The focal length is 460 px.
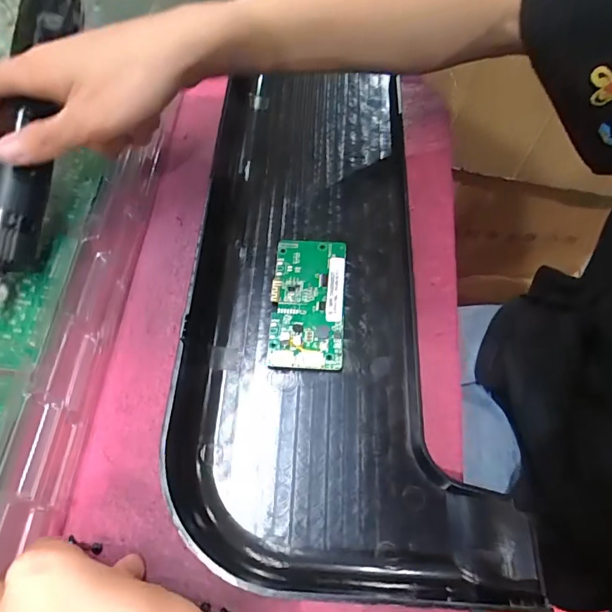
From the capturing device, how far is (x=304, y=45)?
27.9cm

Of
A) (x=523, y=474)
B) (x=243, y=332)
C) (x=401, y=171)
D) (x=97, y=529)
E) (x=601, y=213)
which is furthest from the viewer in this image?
(x=601, y=213)

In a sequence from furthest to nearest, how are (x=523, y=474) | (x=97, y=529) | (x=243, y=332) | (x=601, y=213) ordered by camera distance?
(x=601, y=213) → (x=523, y=474) → (x=243, y=332) → (x=97, y=529)

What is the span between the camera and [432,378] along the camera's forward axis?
28.5cm

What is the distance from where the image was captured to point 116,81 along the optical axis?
254 mm

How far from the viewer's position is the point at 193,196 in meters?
0.361

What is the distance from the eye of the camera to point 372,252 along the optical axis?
0.326 metres

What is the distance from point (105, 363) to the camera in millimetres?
296

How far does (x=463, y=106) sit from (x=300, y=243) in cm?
35.1

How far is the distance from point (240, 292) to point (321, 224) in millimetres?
82

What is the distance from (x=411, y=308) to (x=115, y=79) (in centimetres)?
22.6

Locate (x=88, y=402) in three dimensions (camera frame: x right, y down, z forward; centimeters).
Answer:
(-13.4, 6.0, 28.2)

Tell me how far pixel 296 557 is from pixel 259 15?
29.5 centimetres

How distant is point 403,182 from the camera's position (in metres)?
0.357

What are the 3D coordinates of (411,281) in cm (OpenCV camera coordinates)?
(7.4, -1.7, 31.9)

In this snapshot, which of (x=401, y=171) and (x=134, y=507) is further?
(x=401, y=171)

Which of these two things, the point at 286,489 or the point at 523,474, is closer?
the point at 286,489

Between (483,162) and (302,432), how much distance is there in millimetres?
510

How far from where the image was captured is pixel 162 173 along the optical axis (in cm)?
36.9

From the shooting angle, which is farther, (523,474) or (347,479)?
(523,474)

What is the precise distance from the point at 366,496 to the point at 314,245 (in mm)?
168

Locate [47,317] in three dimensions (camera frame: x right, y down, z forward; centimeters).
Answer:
(-16.5, 0.7, 29.1)

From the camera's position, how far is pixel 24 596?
0.160 meters
